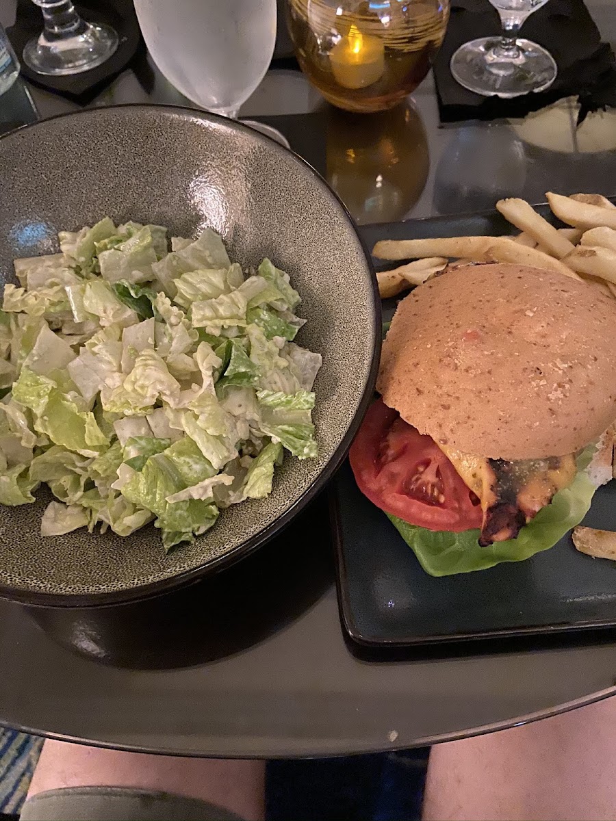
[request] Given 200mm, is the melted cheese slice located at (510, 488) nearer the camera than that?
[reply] No
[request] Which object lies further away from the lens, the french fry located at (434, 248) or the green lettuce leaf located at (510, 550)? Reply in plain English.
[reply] Probably the french fry.
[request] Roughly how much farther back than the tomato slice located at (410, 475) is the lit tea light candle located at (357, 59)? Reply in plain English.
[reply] 122mm behind.
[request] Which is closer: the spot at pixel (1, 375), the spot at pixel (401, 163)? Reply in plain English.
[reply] The spot at pixel (1, 375) sits closer.
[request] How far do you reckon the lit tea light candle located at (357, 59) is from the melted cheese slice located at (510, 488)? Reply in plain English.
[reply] Roughly 296mm.
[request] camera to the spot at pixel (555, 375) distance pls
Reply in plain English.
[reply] About 431mm.
